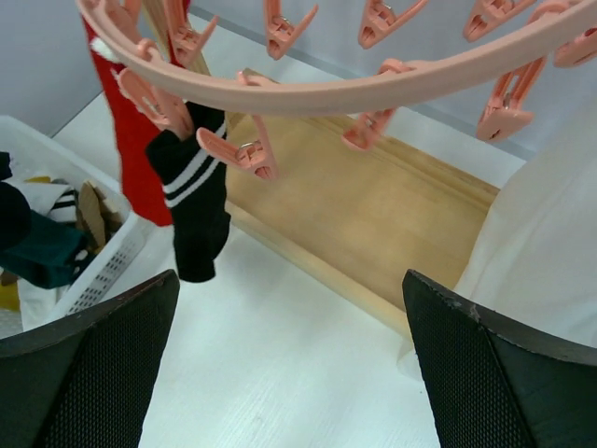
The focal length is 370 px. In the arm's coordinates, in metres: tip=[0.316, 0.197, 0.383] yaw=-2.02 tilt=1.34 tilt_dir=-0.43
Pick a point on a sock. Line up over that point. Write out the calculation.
Sock: pixel (193, 177)
Going straight down, the gripper lands at: (318, 368)
Gap right in the image ≈ -0.064 m
Gap up in the image ≈ 0.079 m
Image right, in the arm's axes = (cos(yaw), sin(yaw)) = (cos(-2.02), sin(-2.02)) = (-0.434, -0.901)
Image up, in the arm's axes = (-sin(yaw), cos(yaw)) = (0.901, -0.434)
Move = gap right × image right + gap up × image up = -0.064 × (-0.434, -0.901) + 0.079 × (0.901, -0.434) = (0.099, 0.023) m
New position = tip + move = (0.316, 0.197) + (0.099, 0.023) = (0.415, 0.220) m
Length of the move = √(0.099² + 0.023²) = 0.102 m
Lined up already (within 0.02 m)? 0.102 ≥ 0.02, so no
